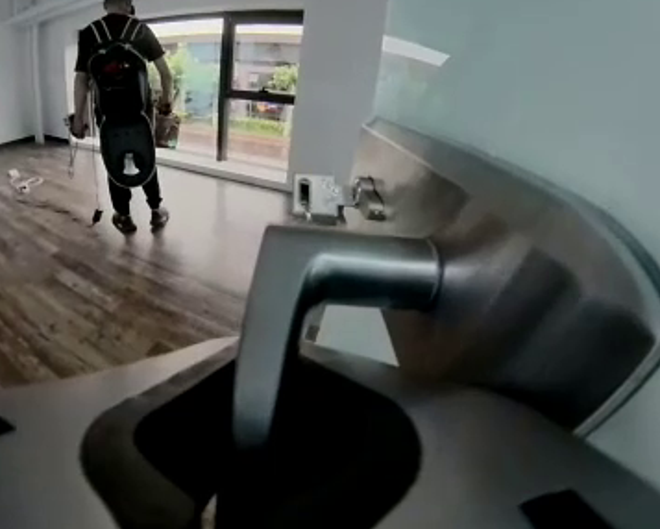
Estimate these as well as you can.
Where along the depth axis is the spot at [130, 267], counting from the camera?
Looking through the camera, the spot at [130, 267] is about 1.40 m away.

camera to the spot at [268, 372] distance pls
The picture puts the spot at [268, 372] at a depth of 0.08 m.

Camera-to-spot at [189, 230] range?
The spot at [189, 230] has a depth from the camera of 1.88 m.

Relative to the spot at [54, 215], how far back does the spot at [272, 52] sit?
The spot at [272, 52] sits deeper in the scene than the spot at [54, 215], by 0.76 m.

